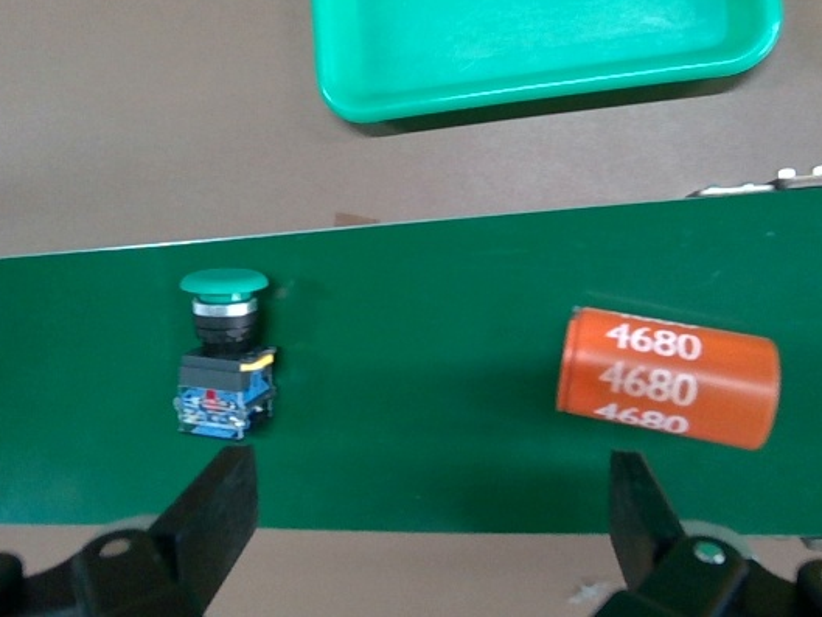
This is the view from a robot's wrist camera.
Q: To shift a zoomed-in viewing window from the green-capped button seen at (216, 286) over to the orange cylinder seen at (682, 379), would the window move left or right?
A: right
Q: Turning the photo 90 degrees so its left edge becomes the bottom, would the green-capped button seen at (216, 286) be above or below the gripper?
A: below
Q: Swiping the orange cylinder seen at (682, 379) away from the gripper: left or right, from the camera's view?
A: right
